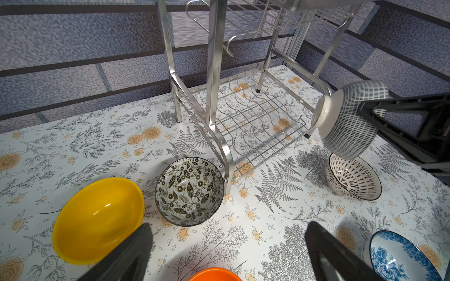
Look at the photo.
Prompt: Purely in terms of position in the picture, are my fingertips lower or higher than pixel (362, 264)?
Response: higher

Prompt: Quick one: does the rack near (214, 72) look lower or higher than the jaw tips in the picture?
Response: higher

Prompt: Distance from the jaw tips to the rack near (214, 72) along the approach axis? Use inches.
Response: 5.5 in

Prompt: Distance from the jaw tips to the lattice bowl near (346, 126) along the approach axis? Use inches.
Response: 4.9 in

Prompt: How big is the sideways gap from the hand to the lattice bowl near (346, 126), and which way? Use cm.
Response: 15.1 cm to the right

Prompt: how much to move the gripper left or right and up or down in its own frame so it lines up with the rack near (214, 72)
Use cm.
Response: 1.5 cm to the left, 6.9 cm up

